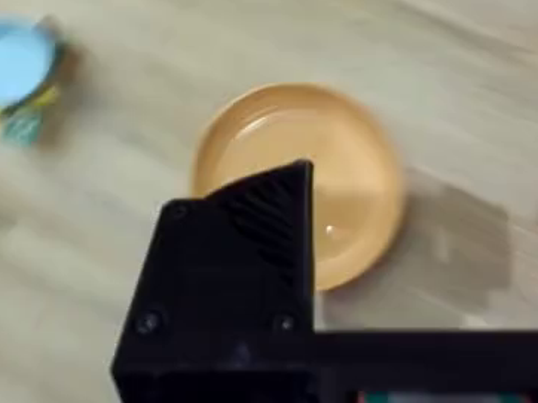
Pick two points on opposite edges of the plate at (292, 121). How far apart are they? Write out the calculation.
Real size ≈ 18.3 cm
Opposite edges: (225, 110), (392, 238)
Size in the image = √((392 − 225)² + (238 − 110)²) = 210 px
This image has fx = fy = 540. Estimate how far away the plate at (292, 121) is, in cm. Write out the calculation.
Depth = focal length × real size / size in the image = 540 × 18.3 / 210 = 47.1 cm
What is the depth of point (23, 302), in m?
0.469
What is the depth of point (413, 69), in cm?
50.1
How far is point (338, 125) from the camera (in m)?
0.484
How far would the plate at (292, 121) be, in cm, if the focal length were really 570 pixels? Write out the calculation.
Depth = focal length × real size / size in the image = 570 × 18.3 / 210 = 49.7 cm
